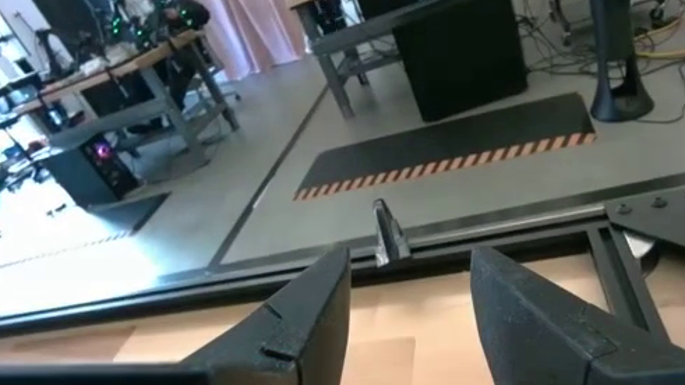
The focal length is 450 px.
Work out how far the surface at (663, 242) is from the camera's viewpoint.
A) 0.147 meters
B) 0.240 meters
B)
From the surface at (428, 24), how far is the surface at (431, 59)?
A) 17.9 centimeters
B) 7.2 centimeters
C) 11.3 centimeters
A)
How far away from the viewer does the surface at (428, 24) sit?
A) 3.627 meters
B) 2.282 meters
B)
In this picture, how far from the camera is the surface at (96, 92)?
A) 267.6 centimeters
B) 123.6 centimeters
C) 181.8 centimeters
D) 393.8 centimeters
D)
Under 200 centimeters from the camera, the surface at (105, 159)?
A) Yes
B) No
B)
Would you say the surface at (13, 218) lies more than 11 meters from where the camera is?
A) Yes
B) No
B)
